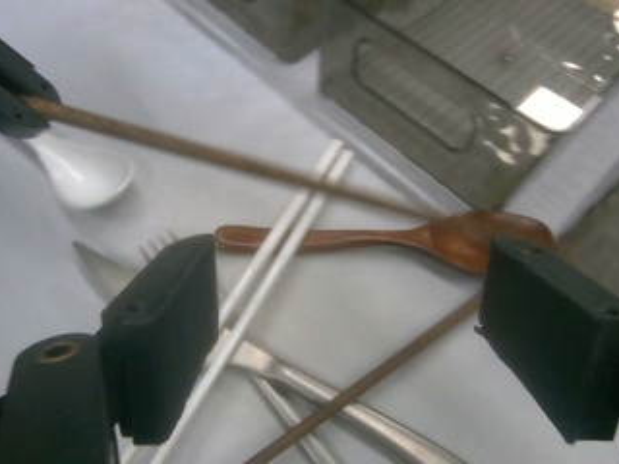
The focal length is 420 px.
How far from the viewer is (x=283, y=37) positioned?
0.29 m

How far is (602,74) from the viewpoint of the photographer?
1.022 ft

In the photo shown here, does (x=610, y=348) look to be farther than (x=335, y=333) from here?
No

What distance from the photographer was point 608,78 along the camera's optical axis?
1.016ft

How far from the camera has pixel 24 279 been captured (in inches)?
8.85

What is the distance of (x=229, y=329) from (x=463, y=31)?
28.8cm

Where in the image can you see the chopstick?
[221,157]

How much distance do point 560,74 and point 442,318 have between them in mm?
219

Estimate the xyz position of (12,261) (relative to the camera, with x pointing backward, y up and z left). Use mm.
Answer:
(-229, -16, 163)

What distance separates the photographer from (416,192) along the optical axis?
25.8cm

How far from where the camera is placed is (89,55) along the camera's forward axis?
1.014 feet

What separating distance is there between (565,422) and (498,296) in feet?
0.09

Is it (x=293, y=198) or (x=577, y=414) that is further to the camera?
(x=293, y=198)

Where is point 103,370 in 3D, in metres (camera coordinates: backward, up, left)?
(-0.065, -0.022, 0.032)

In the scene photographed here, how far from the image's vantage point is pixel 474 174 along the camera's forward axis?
0.761 ft

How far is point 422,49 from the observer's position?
205 millimetres

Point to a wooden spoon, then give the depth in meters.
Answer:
[405, 236], 0.230 meters

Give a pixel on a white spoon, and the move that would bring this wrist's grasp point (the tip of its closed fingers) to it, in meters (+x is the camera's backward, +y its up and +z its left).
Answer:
(84, 169), offset (-0.138, 0.044, 0.144)

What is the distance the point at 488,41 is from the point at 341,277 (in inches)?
9.13

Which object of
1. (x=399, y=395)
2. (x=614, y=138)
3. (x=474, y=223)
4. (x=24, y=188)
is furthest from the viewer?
(x=614, y=138)
